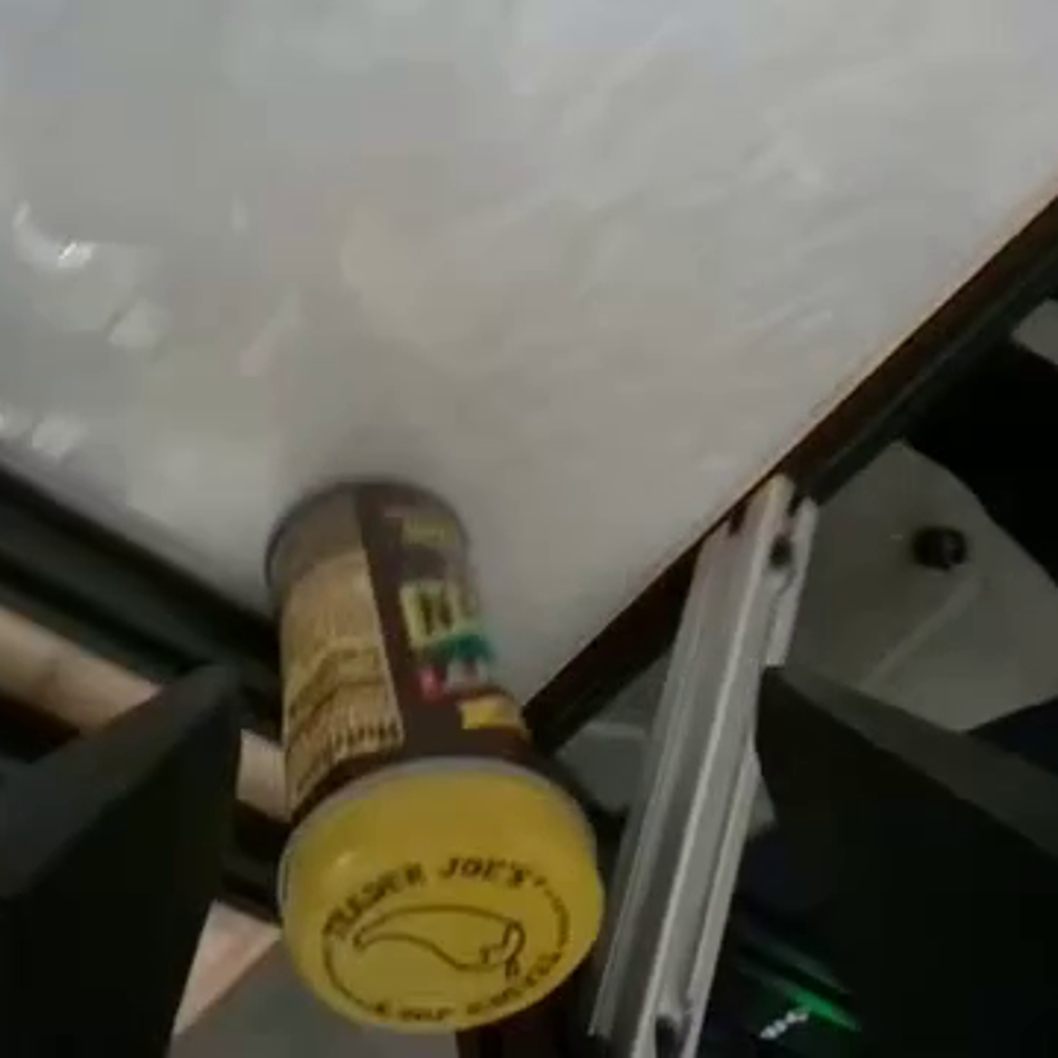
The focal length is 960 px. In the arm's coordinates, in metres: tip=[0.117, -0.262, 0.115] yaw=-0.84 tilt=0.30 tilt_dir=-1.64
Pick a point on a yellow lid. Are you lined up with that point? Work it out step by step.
Yellow lid: at (433, 877)
Going straight down, the gripper lands at: (349, 341)
Gap right in the image ≈ -0.006 m (measured parallel to the ground, though from here the point appears right of the landing spot)
Gap up in the image ≈ -0.041 m
Image right, in the arm's axes = (cos(yaw), sin(yaw)) = (cos(-0.84), sin(-0.84)) = (0.667, -0.745)
Image up, in the arm's axes = (-sin(yaw), cos(yaw)) = (0.745, 0.667)
Move = gap right × image right + gap up × image up = -0.006 × (0.667, -0.745) + (-0.041) × (0.745, 0.667) = (-0.035, -0.023) m
Target = tip + move = (0.117, -0.262) + (-0.035, -0.023) = (0.082, -0.285) m
Distance to move = √((-0.035)² + (-0.023)²) = 0.042 m
Lined up (within 0.02 m)? 0.042 ≥ 0.02, so no
